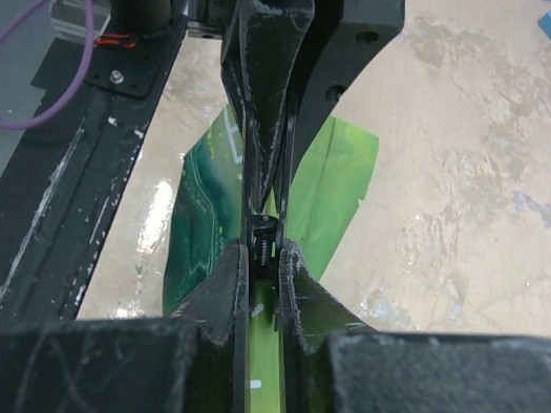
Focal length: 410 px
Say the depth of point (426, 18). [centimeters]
55.1 cm
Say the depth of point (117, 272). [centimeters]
37.3 cm
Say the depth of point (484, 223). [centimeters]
45.1 cm
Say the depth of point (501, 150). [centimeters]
49.0 cm
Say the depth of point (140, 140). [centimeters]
42.0 cm
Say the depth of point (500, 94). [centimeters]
52.2 cm
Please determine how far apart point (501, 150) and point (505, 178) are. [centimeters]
3.7 cm
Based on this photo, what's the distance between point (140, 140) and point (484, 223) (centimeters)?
37.8 cm
